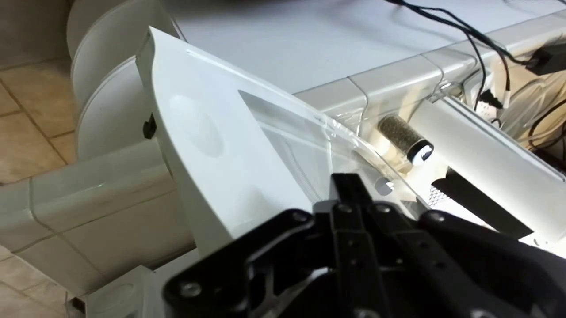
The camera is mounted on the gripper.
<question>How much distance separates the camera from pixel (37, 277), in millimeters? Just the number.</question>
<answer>1751</answer>
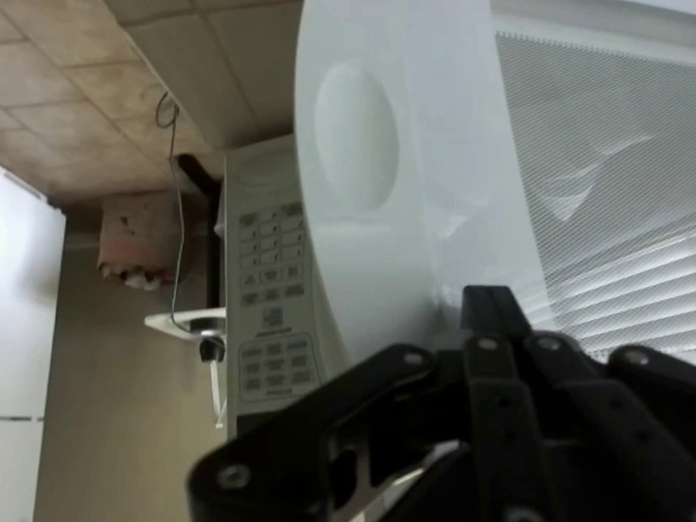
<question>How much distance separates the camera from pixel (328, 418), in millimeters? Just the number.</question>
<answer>98</answer>
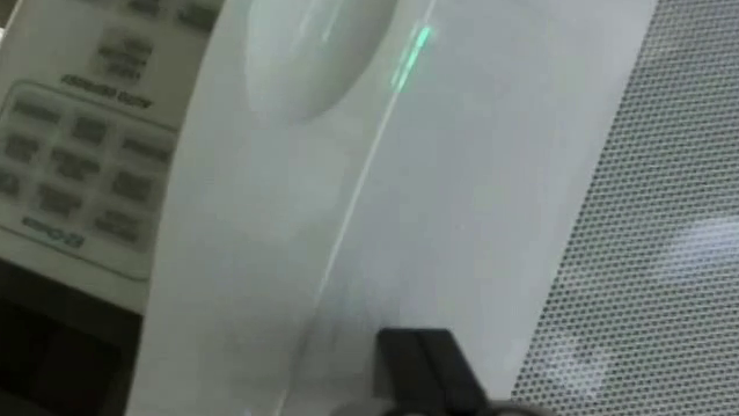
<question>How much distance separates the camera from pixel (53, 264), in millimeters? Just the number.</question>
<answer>237</answer>
